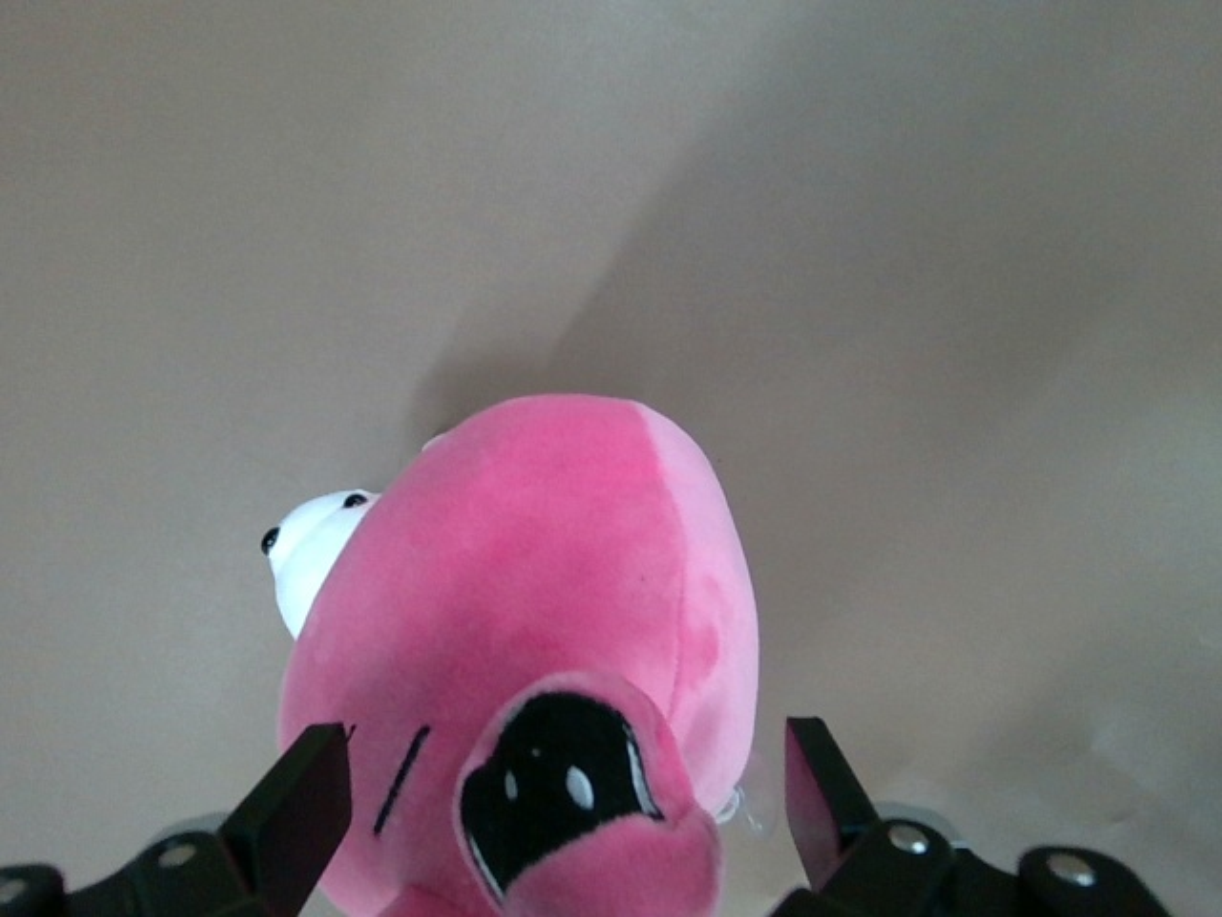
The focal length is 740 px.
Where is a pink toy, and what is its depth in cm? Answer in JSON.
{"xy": [527, 635], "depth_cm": 17.8}
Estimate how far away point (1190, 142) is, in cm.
43.5
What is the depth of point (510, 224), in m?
0.436
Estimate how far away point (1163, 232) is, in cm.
45.2
